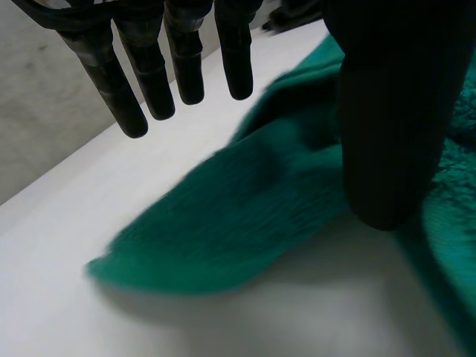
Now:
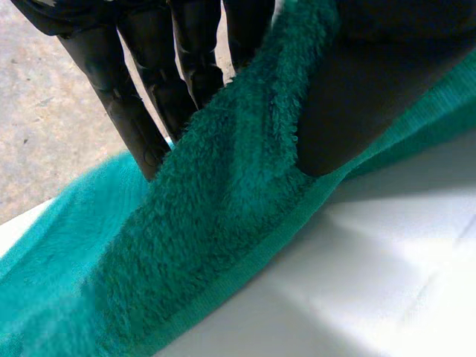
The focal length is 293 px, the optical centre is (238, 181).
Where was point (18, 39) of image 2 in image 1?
out of view
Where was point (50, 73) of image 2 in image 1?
out of view
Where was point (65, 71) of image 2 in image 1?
out of view
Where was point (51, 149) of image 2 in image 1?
out of view
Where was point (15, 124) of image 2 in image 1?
out of view
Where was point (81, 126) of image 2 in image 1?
out of view
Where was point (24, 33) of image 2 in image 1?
out of view
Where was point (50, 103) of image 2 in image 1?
out of view
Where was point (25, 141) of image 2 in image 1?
out of view
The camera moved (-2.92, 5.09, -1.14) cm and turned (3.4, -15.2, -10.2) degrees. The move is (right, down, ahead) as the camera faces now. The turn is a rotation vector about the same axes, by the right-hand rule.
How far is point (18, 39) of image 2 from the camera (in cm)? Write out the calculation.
Match in image 1: out of view, so can't triangulate
Estimated depth: about 44.9 cm
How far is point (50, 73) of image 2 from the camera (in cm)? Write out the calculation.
Match in image 1: out of view, so can't triangulate
Estimated depth: about 47.5 cm
